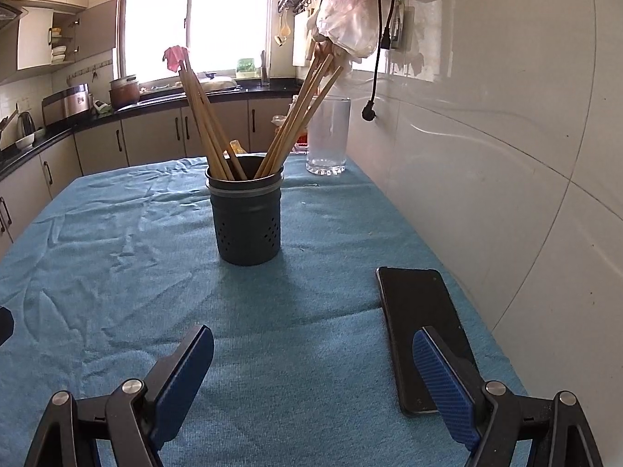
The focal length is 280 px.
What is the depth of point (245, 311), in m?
0.254
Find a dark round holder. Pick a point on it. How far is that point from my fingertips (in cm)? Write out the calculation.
Where the fingertips would meet: at (314, 329), depth ≈ 12.9 cm
Dark round holder: at (244, 208), depth ≈ 26.4 cm
Ahead = object depth − fingertip depth = 26.4 − 12.9 = 13.5 cm
Right of the fingertips ≈ -6.6 cm
Down from the fingertips ≈ -7.8 cm
Straight-line distance = √(ahead² + right² + down²) = √(13.5² + (-6.6)² + (-7.8)²) = 16.9 cm
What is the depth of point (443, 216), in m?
0.487
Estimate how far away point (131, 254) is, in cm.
30.6
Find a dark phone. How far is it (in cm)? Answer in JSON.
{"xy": [416, 299], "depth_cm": 26.3}
